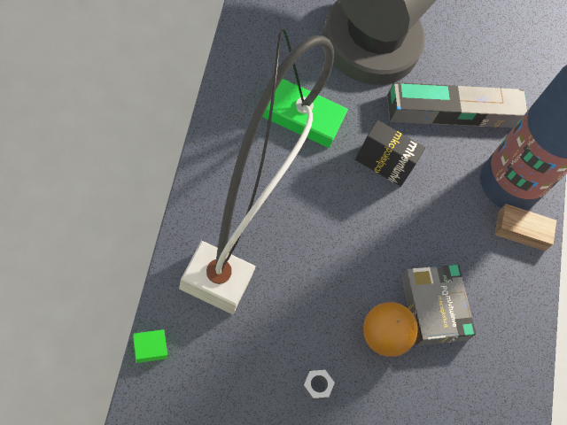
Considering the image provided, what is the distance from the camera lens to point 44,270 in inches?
73.15

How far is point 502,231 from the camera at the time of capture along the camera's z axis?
114.7cm

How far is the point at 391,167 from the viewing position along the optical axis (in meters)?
1.14

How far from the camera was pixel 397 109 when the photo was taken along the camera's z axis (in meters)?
1.17

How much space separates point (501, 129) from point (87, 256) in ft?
3.29

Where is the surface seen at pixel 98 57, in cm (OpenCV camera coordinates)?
(-44.1, -36.9, 209.2)

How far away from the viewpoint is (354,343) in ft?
3.50

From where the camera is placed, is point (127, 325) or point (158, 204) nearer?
point (127, 325)

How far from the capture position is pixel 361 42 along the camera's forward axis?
119.7cm

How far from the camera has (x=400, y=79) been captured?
1.23 meters

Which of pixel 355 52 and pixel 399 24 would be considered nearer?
pixel 399 24

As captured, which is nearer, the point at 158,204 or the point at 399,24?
the point at 399,24

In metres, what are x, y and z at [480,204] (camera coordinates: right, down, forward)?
(0.265, -0.010, 1.176)

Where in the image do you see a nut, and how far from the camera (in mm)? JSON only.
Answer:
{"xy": [322, 377], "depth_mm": 1031}

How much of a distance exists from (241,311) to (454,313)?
260mm

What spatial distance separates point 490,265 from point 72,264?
102.9cm

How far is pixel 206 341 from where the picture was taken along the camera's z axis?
1.04 m

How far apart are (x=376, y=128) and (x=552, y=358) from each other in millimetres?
364
